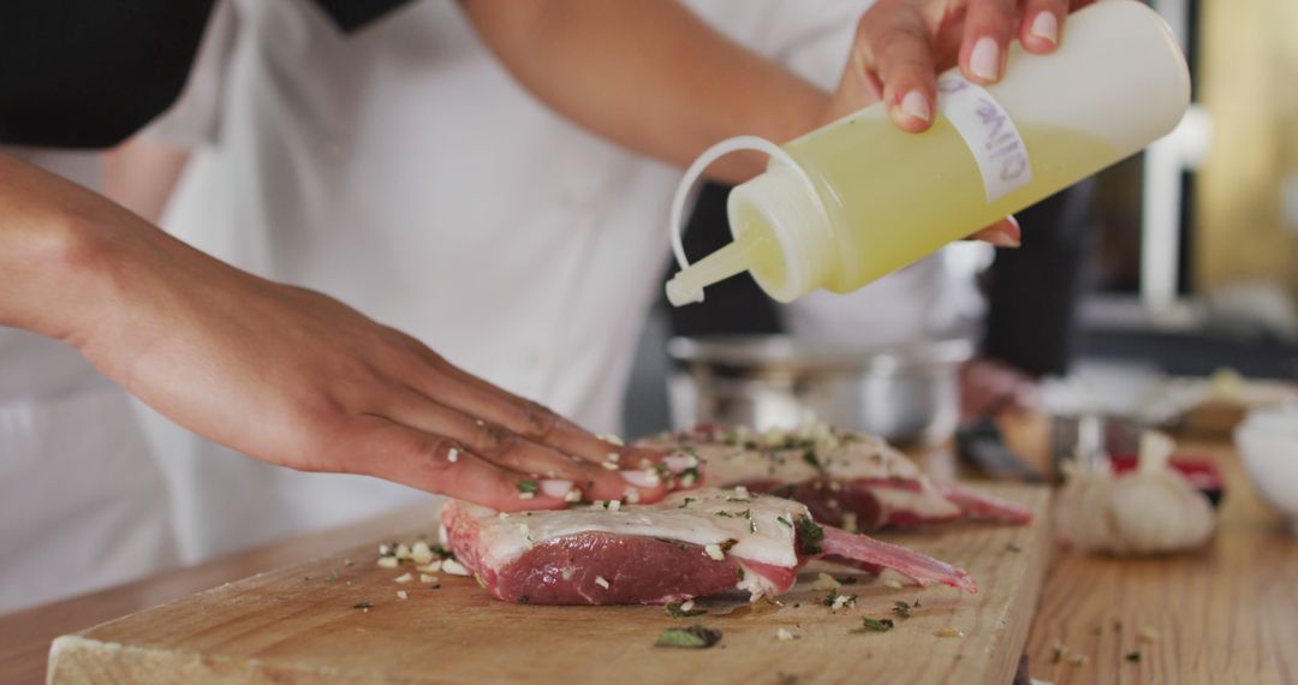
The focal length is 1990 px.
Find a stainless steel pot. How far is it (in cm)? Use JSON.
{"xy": [817, 386], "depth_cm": 116.3}
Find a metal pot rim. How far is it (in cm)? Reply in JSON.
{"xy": [813, 353], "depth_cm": 117.1}
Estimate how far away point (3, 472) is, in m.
0.95
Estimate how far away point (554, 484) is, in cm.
75.6
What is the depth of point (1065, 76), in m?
0.72
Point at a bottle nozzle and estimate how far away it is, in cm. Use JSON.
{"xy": [710, 272], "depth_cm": 70.3}
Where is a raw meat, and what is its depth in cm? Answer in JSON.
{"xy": [664, 551], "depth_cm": 70.3}
